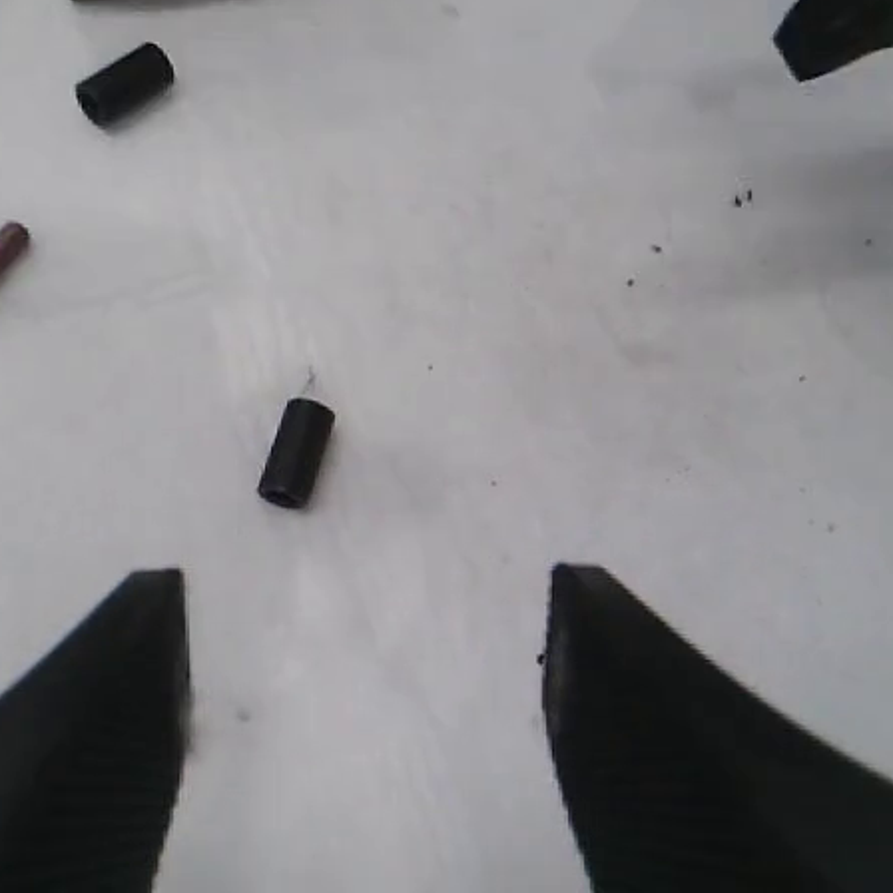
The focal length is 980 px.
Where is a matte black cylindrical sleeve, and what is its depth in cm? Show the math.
Position in the image: (288, 483)
Endpoints: (274, 446), (321, 462)
Apparent size = √((321 - 274)² + (462 - 446)²) = 50 px
Real size ≈ 1.6 cm
Depth = focal length × real size / apparent size = 980 × 1.6 / 50 = 31.4 cm
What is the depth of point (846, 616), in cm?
36.2
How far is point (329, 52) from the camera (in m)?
0.40
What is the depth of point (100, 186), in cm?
35.5
